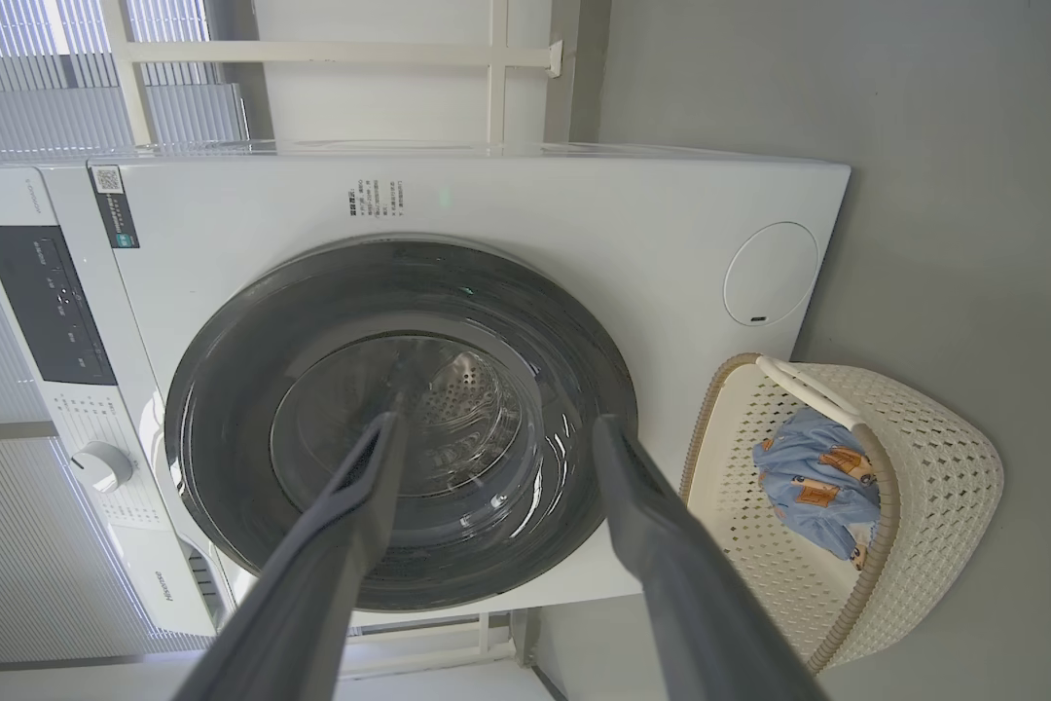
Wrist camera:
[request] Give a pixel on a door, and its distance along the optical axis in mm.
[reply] (251, 340), 403 millimeters
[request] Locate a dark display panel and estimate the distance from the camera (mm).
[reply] (48, 302), 405 millimeters
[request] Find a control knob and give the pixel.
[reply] (102, 466)
